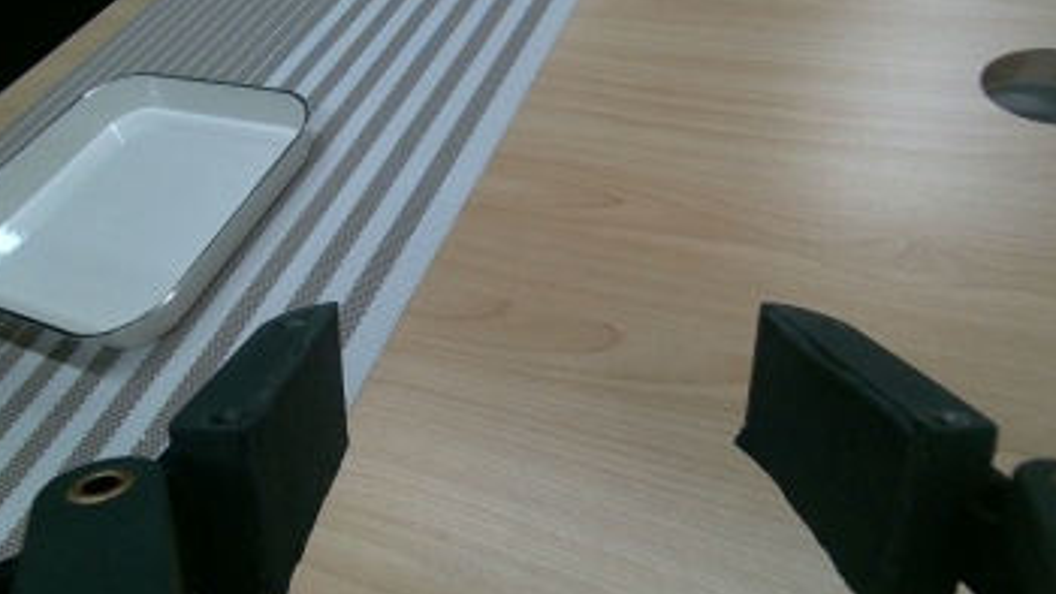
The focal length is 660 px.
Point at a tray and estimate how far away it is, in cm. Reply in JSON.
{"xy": [122, 203], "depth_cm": 31.8}
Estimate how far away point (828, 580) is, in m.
0.170
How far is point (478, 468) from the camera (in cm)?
20.5
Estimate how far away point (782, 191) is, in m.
0.251
